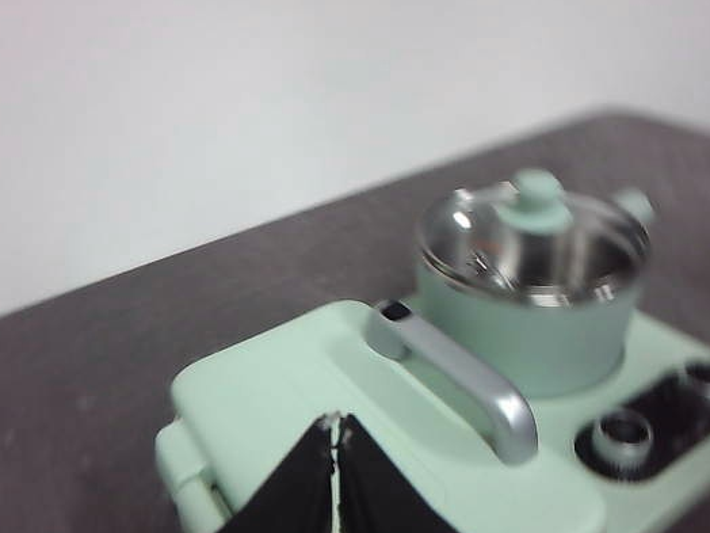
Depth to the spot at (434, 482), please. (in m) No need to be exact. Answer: 0.34 meters.
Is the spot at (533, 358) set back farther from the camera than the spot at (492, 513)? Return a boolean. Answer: True
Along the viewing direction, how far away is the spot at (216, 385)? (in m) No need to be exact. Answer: 0.41 meters.
